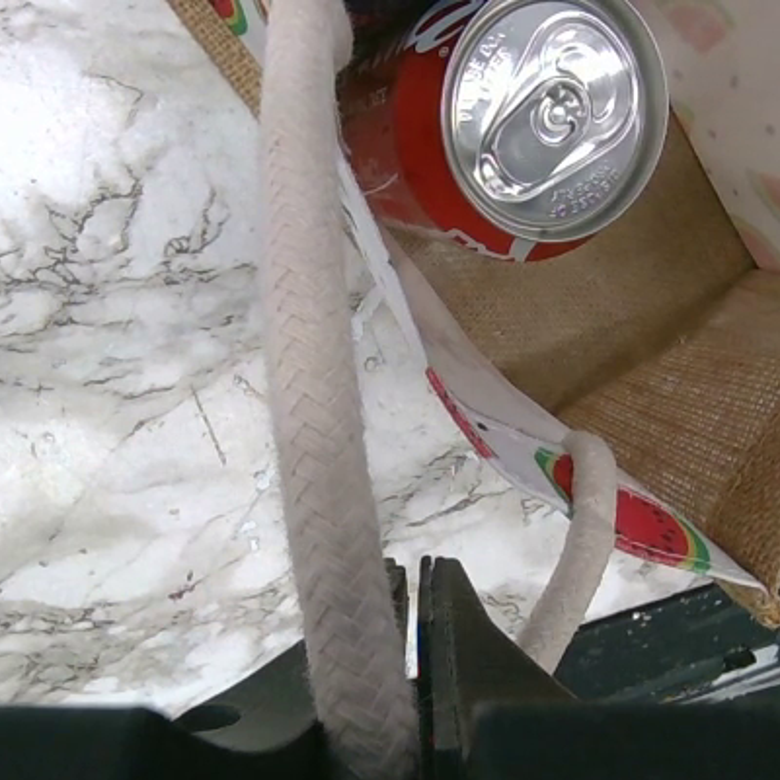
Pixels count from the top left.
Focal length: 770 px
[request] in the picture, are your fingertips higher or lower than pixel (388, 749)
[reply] higher
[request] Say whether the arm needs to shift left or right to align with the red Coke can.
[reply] right
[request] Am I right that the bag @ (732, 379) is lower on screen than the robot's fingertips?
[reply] no
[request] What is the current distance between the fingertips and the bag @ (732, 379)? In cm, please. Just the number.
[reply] 11.7
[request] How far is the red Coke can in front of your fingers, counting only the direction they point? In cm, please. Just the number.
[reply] 7.9
